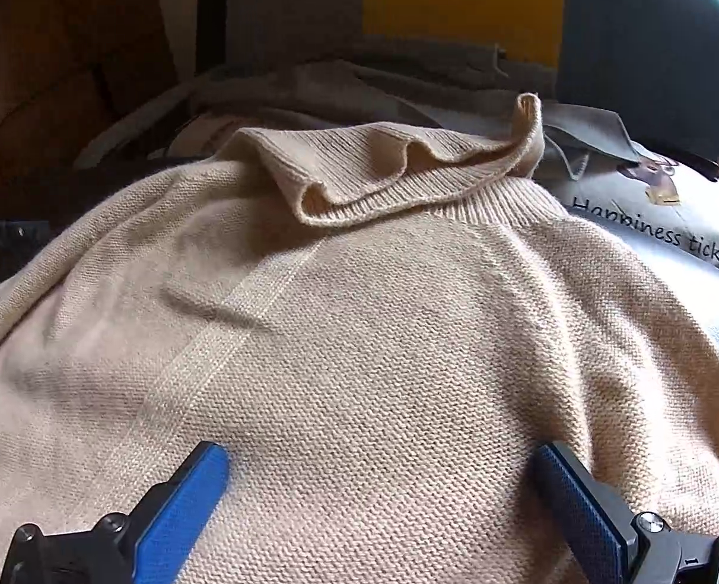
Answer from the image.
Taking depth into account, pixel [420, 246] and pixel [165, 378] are 13.6 centimeters apart.
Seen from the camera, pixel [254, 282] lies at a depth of 17.5 centimeters.
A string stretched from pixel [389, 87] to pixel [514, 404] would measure 57.4 centimeters.
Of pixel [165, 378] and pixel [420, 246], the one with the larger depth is pixel [420, 246].
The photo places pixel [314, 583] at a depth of 8.2 centimeters.
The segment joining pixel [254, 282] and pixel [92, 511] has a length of 12.9 centimeters.
